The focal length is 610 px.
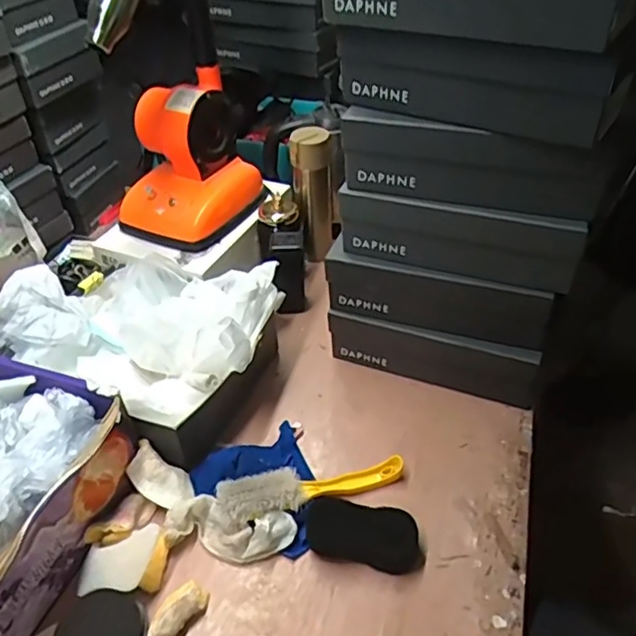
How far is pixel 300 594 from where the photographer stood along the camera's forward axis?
0.674 m

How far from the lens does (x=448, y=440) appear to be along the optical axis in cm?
81.3

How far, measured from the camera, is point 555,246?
0.695 meters

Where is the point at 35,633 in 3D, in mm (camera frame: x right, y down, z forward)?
(-299, 334, 648)

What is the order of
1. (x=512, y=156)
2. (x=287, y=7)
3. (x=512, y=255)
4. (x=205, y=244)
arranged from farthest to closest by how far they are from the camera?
(x=287, y=7)
(x=205, y=244)
(x=512, y=255)
(x=512, y=156)

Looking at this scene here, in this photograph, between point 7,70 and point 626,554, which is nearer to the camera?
point 7,70

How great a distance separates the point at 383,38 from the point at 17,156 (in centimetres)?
67.7

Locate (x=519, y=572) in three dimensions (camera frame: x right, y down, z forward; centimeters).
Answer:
(22.4, 28.2, 67.7)

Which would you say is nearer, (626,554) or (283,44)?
(626,554)

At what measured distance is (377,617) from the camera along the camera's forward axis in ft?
2.155

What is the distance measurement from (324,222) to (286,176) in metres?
0.120

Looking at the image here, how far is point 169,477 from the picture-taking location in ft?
2.454

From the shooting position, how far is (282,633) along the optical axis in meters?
0.644

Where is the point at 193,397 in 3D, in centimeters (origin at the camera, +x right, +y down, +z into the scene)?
(-16.1, 10.4, 79.4)

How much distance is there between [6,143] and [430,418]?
794mm

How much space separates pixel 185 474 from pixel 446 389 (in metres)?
0.375

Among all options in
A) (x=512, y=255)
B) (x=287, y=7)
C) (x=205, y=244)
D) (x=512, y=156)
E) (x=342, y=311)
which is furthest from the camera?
(x=287, y=7)

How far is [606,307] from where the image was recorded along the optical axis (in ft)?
3.619

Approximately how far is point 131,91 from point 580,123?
36.24 inches

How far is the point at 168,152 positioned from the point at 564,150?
2.013 feet

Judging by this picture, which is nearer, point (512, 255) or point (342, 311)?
point (512, 255)

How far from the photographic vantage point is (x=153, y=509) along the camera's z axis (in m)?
0.744

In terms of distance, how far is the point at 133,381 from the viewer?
33.90 inches
